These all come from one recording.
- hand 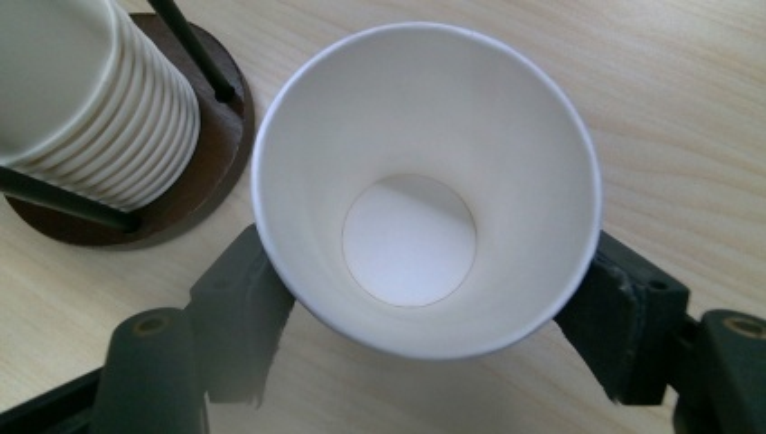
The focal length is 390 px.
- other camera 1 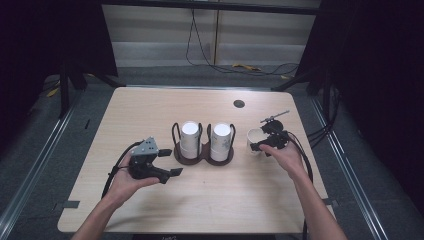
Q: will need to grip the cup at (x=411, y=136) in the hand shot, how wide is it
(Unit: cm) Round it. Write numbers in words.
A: six centimetres
